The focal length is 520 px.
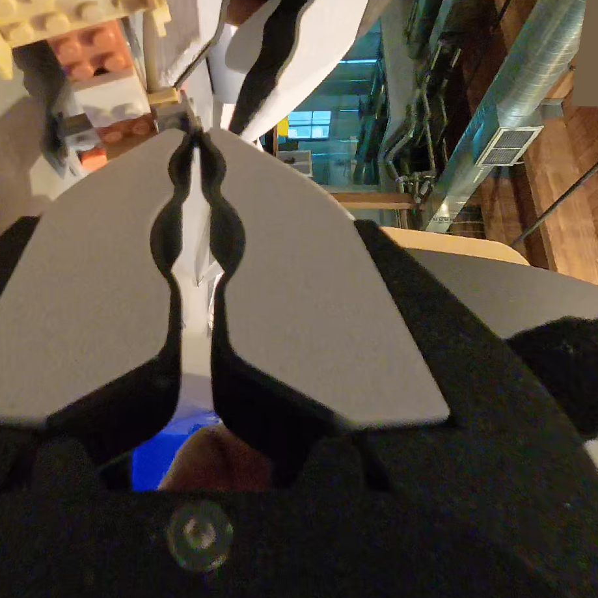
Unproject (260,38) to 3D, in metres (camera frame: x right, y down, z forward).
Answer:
(-0.014, -0.098, 0.182)

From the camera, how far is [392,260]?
92 mm

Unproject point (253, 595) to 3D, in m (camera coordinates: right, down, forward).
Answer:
(-0.005, 0.025, 0.053)

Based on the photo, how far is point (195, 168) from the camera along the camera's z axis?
29.3 cm

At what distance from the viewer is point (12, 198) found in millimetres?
113

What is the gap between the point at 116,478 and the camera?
20.9 cm

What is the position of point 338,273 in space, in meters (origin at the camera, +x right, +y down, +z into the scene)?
(0.006, -0.005, 0.088)

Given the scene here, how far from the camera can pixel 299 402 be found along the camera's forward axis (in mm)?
72

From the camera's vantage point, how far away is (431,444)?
7.1 cm

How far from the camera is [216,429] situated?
12.3cm

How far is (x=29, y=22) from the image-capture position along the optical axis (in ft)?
0.292

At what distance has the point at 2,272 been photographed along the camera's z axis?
0.254 feet
